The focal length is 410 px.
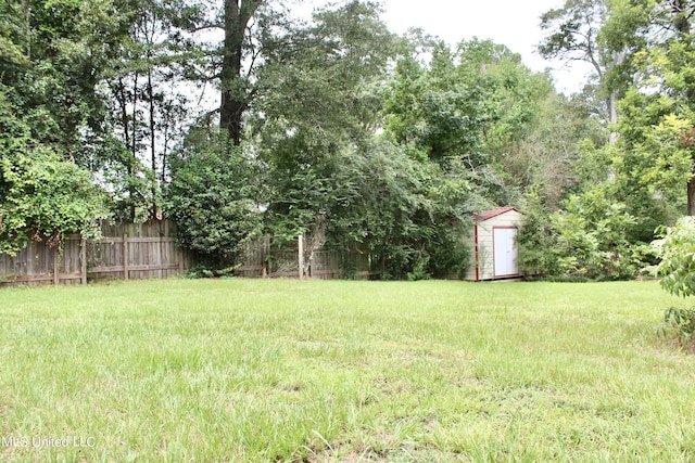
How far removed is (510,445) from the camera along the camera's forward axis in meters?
1.57

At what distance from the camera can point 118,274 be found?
10312 millimetres

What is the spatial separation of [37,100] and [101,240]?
3349mm

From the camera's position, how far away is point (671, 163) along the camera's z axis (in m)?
11.0

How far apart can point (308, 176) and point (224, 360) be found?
30.2 ft

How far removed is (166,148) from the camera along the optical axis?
12.5 m

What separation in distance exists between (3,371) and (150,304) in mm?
3317

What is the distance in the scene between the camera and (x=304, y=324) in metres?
4.11

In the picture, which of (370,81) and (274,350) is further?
(370,81)

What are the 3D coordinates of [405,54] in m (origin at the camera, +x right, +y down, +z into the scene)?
(2.17, -6.62, 15.37)

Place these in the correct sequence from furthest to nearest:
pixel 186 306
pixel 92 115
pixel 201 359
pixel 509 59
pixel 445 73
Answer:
pixel 509 59, pixel 445 73, pixel 92 115, pixel 186 306, pixel 201 359

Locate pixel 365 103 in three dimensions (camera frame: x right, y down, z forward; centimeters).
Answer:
(57, -407, 1304)

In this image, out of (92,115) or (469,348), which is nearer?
(469,348)

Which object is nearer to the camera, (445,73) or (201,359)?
(201,359)

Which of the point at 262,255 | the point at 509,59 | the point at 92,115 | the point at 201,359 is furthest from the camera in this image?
the point at 509,59

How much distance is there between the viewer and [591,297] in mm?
7008

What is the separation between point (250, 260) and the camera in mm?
11898

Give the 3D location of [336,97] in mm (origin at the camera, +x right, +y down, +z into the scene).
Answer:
(-313, -3698, 11281)

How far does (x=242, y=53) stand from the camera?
13.2m

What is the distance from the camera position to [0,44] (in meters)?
7.93

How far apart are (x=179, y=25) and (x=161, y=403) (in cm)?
1275

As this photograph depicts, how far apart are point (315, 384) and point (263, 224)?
954 centimetres

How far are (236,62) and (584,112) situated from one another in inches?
810
